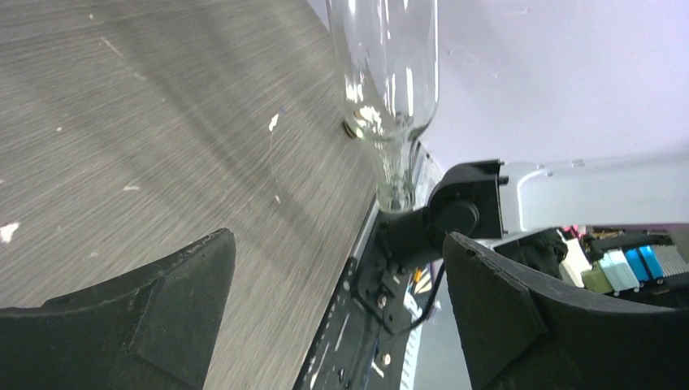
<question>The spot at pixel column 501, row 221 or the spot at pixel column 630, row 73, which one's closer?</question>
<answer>The spot at pixel column 501, row 221</answer>
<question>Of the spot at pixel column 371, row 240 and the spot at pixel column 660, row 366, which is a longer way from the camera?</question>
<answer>The spot at pixel column 371, row 240</answer>
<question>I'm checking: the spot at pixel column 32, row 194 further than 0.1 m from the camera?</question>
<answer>Yes</answer>
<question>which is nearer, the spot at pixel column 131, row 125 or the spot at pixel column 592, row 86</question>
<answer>The spot at pixel column 131, row 125</answer>
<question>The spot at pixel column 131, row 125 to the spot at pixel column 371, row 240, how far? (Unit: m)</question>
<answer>0.257 m</answer>
